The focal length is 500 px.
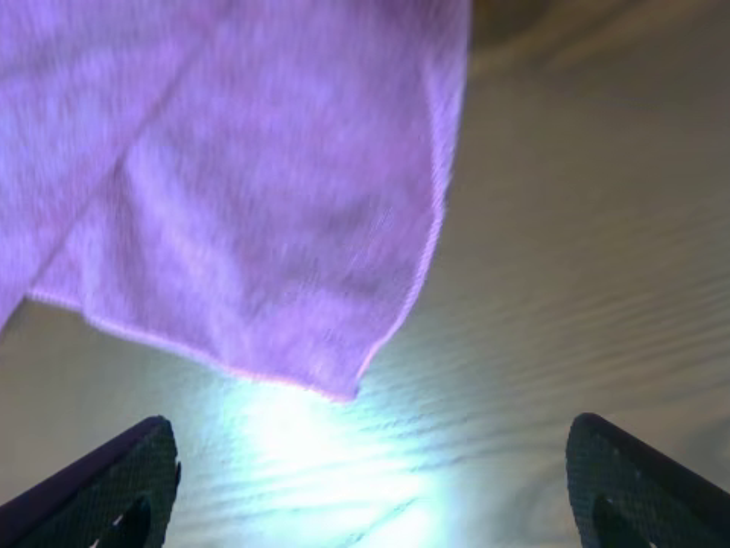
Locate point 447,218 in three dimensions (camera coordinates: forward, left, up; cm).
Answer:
(21.6, -3.6, 2.4)

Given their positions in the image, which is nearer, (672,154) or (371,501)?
(672,154)

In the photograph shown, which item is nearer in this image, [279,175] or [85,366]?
[279,175]

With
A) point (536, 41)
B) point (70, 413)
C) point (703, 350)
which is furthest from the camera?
point (70, 413)

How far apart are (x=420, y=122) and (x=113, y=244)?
14.8cm

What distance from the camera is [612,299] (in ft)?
0.722

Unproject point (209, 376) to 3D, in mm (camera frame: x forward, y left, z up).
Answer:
(237, 75, -49)

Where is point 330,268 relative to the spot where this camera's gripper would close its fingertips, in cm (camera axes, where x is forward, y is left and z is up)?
(12.8, 1.5, 3.7)

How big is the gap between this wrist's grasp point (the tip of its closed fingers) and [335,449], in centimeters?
15.7

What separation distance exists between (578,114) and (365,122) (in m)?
0.089

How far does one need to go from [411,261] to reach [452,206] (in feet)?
0.098

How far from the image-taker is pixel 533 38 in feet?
0.650

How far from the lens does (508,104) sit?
0.204 metres

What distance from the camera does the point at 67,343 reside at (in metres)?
0.237

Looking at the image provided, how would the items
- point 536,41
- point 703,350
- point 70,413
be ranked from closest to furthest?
point 536,41 → point 703,350 → point 70,413

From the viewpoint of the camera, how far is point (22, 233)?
0.741 ft

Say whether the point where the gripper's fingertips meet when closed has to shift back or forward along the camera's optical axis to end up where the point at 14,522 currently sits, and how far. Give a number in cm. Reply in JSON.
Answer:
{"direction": "back", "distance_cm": 3.5}

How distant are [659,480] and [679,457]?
0.689ft

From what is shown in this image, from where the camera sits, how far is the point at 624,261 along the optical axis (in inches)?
8.50

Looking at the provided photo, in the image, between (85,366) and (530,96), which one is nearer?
(530,96)

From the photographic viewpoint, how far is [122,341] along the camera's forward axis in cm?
23.5

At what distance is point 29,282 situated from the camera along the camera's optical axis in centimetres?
23.1

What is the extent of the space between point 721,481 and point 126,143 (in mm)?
319

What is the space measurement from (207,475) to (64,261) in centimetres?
12.5

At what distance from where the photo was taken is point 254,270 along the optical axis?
0.736ft

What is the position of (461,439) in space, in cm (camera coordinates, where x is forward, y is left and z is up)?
(23.8, -4.7, -8.0)

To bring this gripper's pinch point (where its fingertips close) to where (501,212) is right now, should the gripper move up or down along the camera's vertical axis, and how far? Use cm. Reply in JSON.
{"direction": "up", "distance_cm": 6.1}
